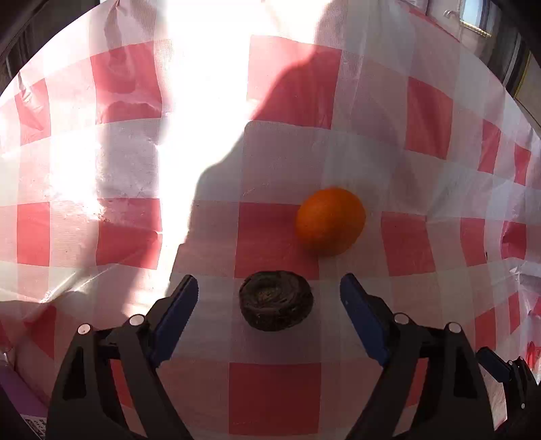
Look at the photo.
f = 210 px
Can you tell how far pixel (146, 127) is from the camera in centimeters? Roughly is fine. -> About 12 cm
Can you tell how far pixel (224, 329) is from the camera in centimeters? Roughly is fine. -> About 12 cm
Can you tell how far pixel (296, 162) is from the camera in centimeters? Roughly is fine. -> About 15 cm
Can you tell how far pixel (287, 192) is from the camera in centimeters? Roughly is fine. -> About 16 cm
